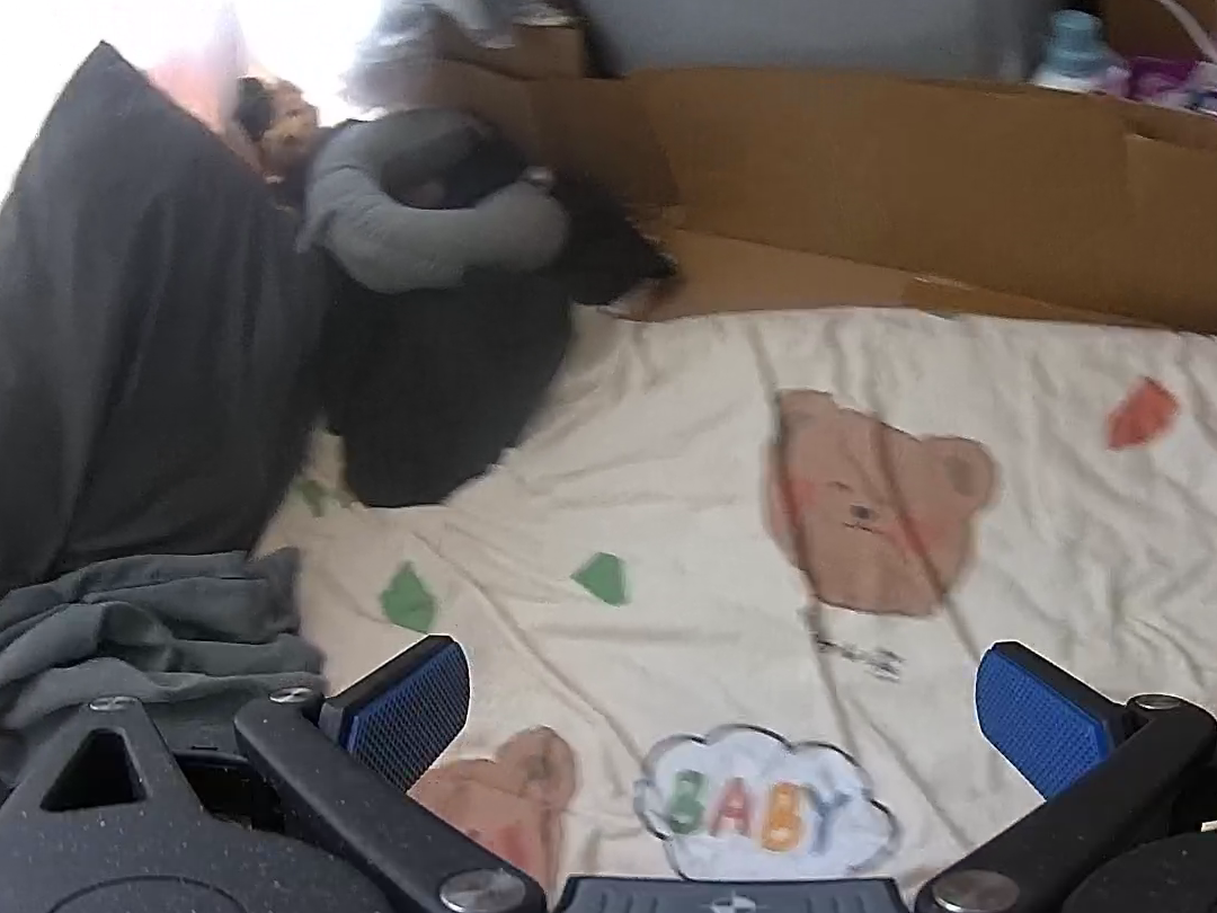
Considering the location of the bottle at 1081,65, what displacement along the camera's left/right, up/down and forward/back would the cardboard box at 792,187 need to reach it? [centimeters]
24.9 right, 7.0 up, 19.5 back
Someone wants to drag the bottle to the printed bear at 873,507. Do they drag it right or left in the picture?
left
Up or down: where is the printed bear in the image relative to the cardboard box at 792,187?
down
